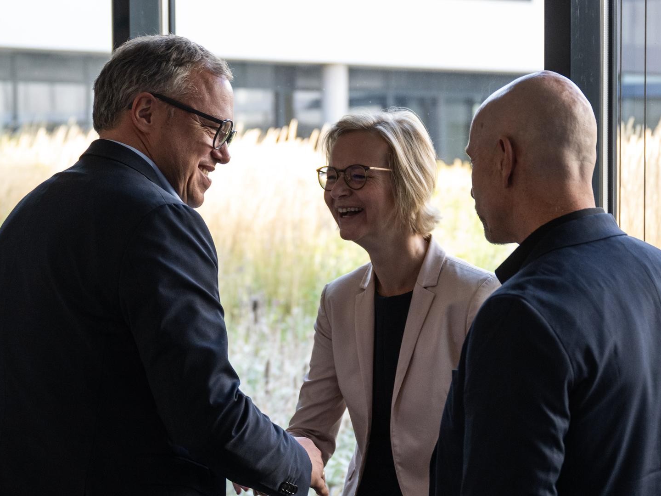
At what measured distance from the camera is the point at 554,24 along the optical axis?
2.17 metres

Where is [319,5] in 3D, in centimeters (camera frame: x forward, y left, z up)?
(317, 4, 98)

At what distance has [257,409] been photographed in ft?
5.41

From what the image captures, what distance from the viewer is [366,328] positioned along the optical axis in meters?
2.22

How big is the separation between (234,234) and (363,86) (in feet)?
2.83

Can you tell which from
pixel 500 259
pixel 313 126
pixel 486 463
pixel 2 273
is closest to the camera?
pixel 486 463

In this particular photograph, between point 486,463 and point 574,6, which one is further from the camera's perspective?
point 574,6

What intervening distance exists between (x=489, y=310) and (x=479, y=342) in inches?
2.0

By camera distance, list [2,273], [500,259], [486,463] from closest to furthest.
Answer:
[486,463]
[2,273]
[500,259]

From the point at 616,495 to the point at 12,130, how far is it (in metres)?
3.42

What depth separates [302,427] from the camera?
89.8 inches

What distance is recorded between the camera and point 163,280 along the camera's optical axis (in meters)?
1.54

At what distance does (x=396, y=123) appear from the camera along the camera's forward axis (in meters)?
2.35

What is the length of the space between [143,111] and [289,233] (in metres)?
1.51

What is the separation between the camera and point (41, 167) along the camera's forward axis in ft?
12.3

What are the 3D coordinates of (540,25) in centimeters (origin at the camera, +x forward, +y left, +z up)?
(227, -62, 65)

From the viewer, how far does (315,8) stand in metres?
3.18

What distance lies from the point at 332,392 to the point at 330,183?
0.63 m

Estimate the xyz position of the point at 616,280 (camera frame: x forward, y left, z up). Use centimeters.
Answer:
(118, -44, -5)

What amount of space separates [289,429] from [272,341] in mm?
1099

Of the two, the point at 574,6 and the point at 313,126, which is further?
the point at 313,126

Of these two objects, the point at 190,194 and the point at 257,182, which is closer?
the point at 190,194

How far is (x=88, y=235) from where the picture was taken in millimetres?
1585
